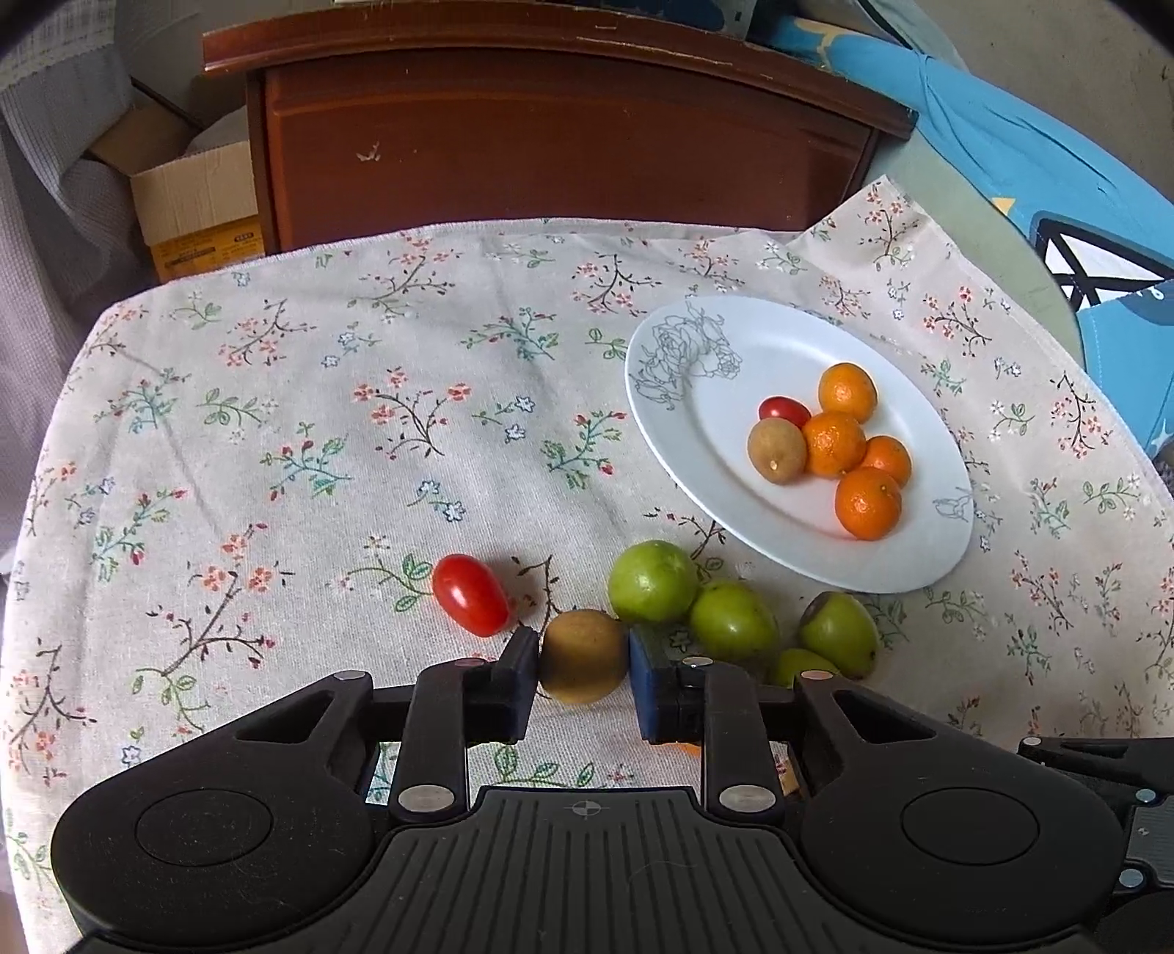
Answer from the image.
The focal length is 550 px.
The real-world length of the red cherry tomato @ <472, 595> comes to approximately 3.1 centimeters.
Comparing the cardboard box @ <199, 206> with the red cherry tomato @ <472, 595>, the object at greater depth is the cardboard box.
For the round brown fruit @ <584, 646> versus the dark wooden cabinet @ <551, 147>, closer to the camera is the round brown fruit.
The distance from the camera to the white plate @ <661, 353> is 26.8 centimeters.
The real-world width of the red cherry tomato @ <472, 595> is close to 2.0 centimeters.
